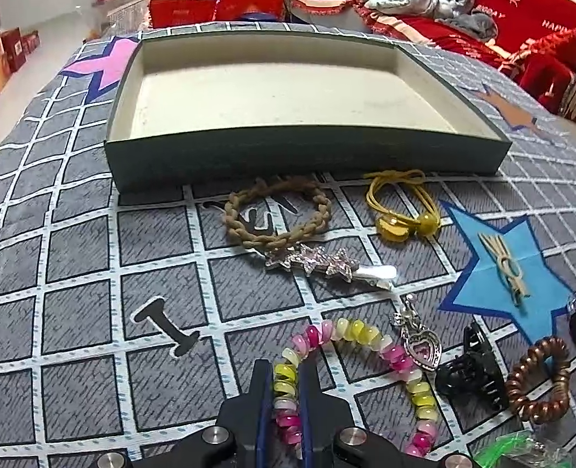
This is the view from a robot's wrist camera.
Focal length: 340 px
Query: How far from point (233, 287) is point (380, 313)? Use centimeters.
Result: 6.9 centimeters.
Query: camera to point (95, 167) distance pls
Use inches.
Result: 7.7 inches.
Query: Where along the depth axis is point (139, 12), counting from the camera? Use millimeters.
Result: 657 millimeters.
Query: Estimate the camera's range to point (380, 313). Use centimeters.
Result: 14.9 centimeters.
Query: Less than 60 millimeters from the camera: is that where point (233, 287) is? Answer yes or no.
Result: No.
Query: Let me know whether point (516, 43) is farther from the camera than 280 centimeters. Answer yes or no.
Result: No.
